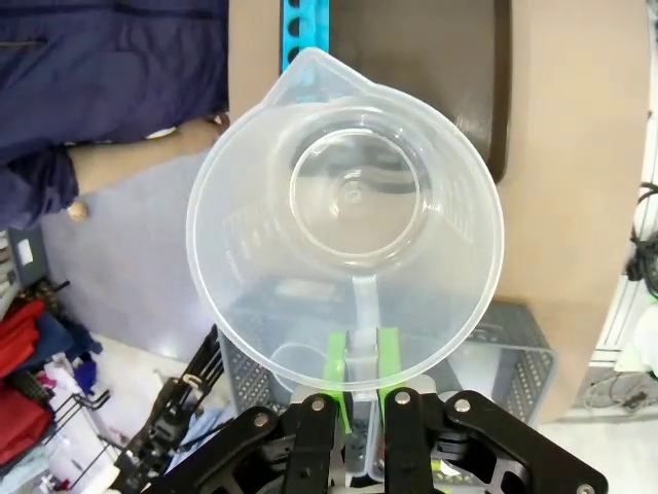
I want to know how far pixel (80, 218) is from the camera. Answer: 185.0 cm
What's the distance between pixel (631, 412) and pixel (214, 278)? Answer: 227.2 cm
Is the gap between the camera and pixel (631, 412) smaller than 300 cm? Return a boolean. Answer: True
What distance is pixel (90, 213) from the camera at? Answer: 187.2 cm
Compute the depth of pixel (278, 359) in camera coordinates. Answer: 11.9 cm
